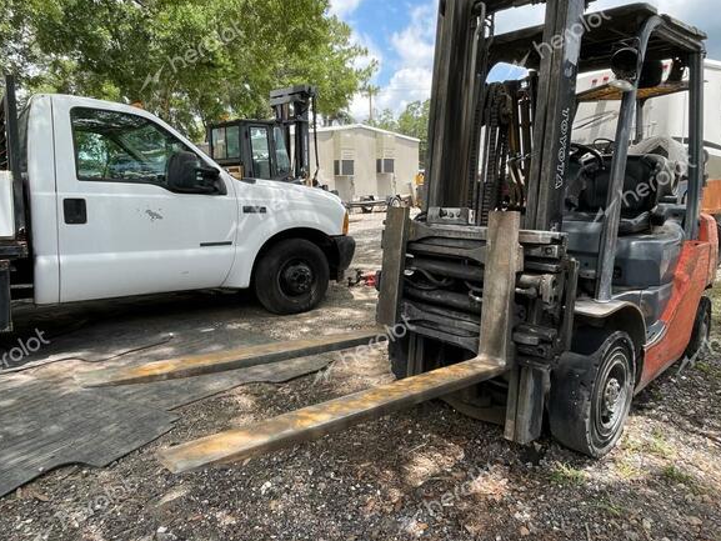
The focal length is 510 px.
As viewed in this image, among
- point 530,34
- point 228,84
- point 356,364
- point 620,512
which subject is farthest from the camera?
point 228,84

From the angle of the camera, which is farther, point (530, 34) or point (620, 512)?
point (530, 34)

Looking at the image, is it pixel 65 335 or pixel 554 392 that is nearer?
pixel 554 392

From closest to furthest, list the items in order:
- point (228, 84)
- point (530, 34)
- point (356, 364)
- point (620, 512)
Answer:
1. point (620, 512)
2. point (530, 34)
3. point (356, 364)
4. point (228, 84)

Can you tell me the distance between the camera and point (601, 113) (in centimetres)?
817

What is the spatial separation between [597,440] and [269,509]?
1.80 meters

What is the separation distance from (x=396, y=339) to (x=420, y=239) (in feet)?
2.19

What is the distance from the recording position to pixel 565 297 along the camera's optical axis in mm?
2563

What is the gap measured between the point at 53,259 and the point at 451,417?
354 centimetres

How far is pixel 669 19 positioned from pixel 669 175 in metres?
0.95

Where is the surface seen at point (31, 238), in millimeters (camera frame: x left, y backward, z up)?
(2752, -4344, 277)

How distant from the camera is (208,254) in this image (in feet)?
17.5

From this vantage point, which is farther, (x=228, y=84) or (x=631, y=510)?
(x=228, y=84)

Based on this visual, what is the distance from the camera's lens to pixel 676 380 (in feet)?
13.3

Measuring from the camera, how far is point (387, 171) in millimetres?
28288

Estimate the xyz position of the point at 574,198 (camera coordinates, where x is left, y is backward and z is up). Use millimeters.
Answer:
(-1506, -3575, 513)

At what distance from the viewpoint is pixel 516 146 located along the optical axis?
11.1 ft

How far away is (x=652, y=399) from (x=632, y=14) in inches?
103

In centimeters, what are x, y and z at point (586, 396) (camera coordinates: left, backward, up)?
(-118, -267, -65)

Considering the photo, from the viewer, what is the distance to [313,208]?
238 inches

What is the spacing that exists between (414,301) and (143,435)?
1888mm

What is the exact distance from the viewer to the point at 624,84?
268cm

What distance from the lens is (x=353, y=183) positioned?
27.0m
